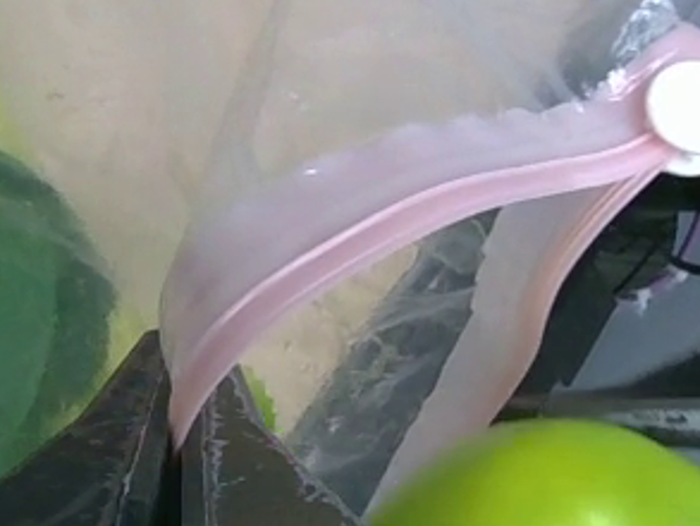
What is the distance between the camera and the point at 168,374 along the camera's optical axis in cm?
12.5

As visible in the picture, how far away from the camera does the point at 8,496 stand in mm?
88

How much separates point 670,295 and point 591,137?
21.59 inches

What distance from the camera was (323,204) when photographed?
0.138 metres

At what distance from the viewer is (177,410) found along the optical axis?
0.373 ft

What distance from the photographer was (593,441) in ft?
0.573

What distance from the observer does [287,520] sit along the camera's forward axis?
87 millimetres

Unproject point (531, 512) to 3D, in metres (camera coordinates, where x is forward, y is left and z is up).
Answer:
(0.163, -0.027, -0.038)

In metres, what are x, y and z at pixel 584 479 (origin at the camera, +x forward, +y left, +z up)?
(0.167, -0.036, -0.033)

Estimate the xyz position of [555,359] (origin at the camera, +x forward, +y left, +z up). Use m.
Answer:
(0.605, -0.114, -0.054)

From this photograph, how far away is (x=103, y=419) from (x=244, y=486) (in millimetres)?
22

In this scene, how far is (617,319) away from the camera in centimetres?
64.3

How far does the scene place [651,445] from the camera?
0.178m

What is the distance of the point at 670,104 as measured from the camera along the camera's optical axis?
0.162 meters
